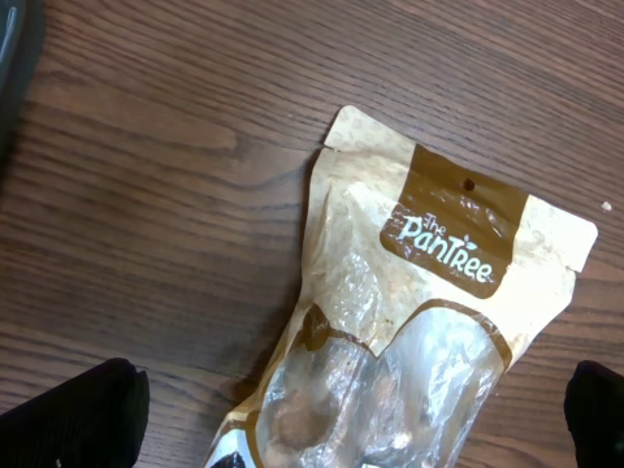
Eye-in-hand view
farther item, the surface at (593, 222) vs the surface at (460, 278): the surface at (593, 222)
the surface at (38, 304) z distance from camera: 21.2 centimeters
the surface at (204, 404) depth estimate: 22.7 centimeters
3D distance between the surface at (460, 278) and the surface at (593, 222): 10.4 centimeters
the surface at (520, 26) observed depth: 22.3 centimeters
